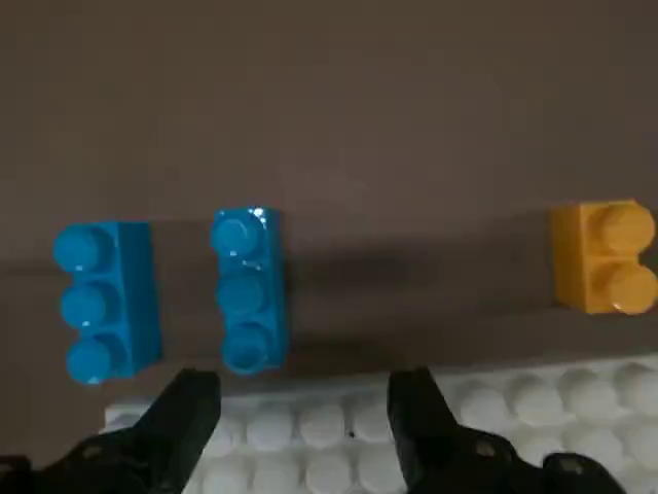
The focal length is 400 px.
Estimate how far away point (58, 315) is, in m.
0.28
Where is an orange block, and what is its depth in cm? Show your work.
Location: (605, 255)
Opposite edges: (602, 201), (606, 312)
Apparent span = sqrt((606 - 602)^2 + (312 - 201)^2) = 111 px
Real span ≈ 6.2 cm
Distance = focal length * real span / apparent span = 400 * 6.2 / 111 = 22.3 cm
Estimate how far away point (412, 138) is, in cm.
25.9
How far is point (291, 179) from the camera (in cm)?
26.4
